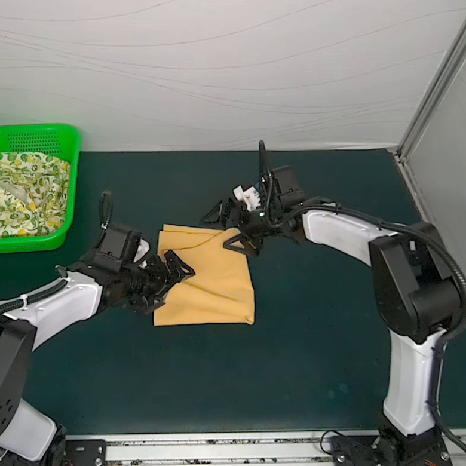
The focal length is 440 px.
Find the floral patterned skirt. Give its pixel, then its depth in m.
(20, 194), 1.087 m
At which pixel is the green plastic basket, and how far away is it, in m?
(63, 142), 1.191 m
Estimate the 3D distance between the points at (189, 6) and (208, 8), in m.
0.041
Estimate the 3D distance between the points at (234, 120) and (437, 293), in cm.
74.5
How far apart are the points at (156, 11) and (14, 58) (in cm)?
35.9
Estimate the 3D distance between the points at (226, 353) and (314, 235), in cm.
33.2
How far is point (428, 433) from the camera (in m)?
0.649
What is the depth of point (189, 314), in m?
0.905
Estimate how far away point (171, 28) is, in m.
0.965
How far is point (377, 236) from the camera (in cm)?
59.2
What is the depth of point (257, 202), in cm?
93.1
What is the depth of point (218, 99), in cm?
115.1
